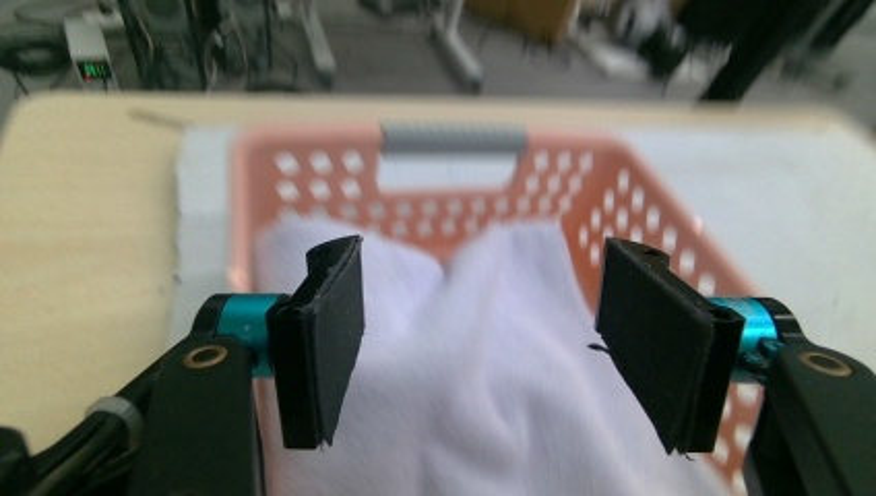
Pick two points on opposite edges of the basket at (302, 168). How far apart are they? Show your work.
True span ≈ 21.6 cm
Edge pixels: (234, 201), (701, 225)
Apparent span = √((701 - 234)² + (225 - 201)²) = 468 px
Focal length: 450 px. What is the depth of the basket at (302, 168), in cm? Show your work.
Depth = focal length · true span / apparent span = 450 · 21.6 / 468 = 20.8 cm
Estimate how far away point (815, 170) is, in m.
0.493
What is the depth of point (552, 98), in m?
1.907
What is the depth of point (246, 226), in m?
0.179
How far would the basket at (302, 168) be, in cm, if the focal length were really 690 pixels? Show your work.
Depth = focal length · true span / apparent span = 690 · 21.6 / 468 = 31.8 cm
